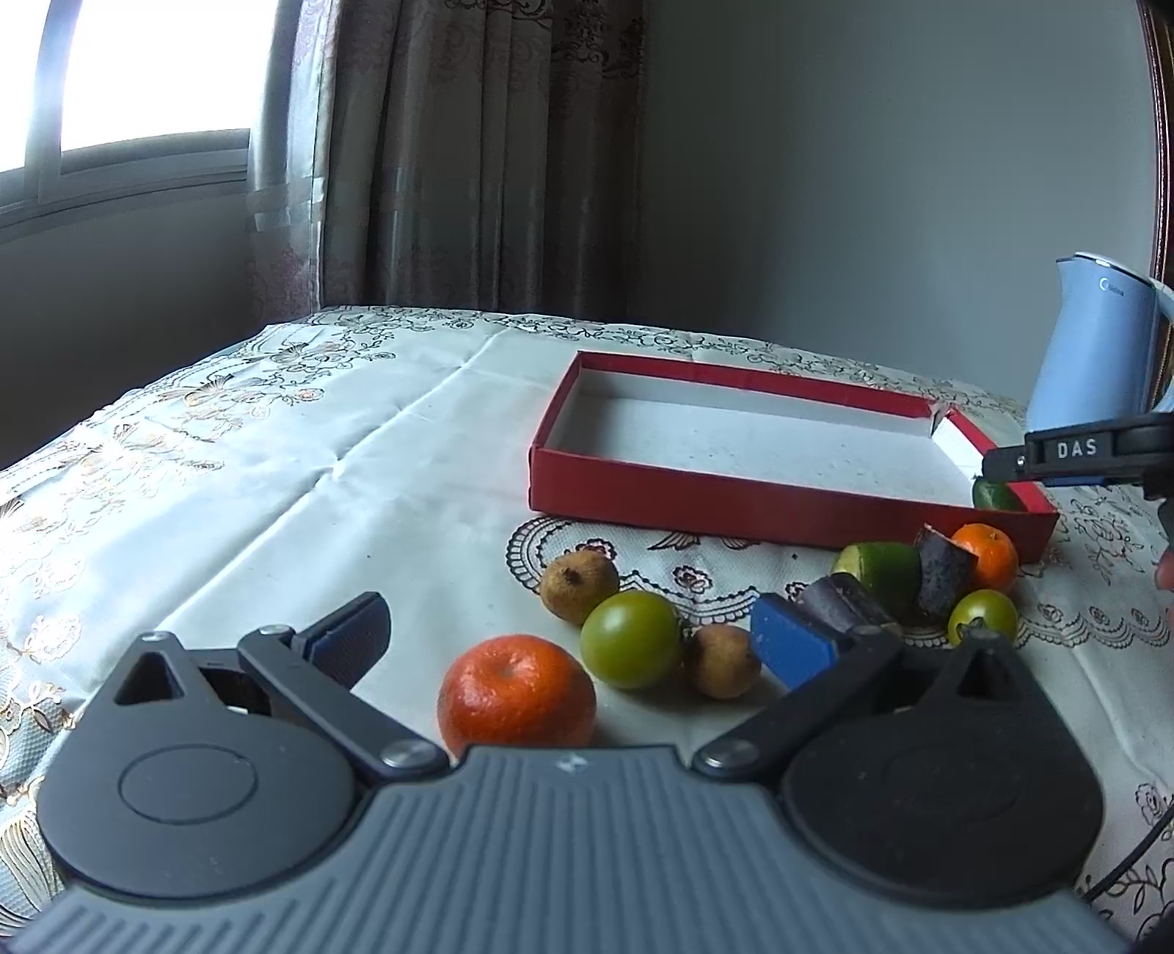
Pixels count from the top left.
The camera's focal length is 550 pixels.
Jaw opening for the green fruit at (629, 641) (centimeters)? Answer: 3
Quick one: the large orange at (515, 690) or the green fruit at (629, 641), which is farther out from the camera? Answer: green fruit
